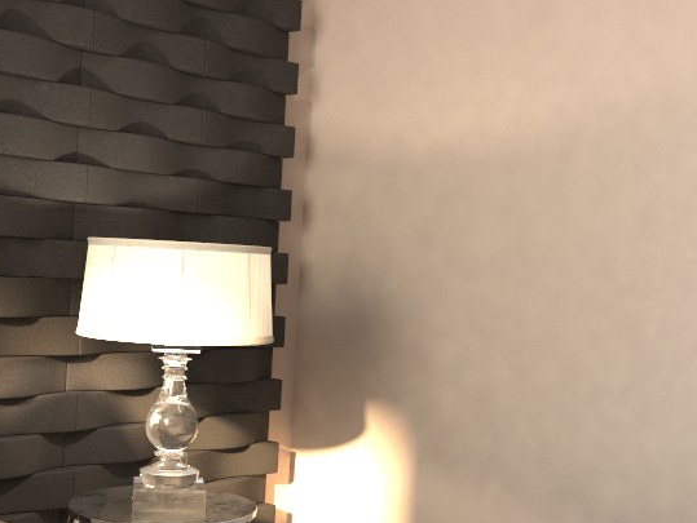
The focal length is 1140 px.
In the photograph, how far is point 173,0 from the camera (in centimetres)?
319

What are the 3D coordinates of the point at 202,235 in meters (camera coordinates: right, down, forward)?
(-0.43, -0.08, 3.34)

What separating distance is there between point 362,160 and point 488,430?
3.11 feet

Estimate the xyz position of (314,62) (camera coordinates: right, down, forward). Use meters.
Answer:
(-0.11, -0.65, 3.76)

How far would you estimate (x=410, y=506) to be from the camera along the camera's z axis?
136 inches

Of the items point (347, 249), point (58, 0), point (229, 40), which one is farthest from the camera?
point (347, 249)

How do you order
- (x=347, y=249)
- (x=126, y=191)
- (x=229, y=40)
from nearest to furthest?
(x=126, y=191) < (x=229, y=40) < (x=347, y=249)

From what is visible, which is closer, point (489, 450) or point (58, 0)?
point (58, 0)

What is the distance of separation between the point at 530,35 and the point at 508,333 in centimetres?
85

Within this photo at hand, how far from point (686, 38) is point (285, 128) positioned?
1246mm

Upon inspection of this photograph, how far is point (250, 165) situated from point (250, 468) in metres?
0.93

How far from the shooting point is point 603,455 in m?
3.05

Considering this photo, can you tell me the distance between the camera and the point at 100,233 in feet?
9.98

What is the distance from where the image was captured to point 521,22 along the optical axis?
3261mm

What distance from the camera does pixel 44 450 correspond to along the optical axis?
2.93 meters

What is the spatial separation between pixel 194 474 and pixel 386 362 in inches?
38.8

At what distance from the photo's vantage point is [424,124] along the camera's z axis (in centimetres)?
347

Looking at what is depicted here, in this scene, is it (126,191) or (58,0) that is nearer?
(58,0)

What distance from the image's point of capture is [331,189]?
3.70 m

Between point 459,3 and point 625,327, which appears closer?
point 625,327

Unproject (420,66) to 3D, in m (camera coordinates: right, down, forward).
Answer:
(0.22, -0.60, 3.48)

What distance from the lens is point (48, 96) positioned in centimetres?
289

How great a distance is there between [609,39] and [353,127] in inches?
35.8
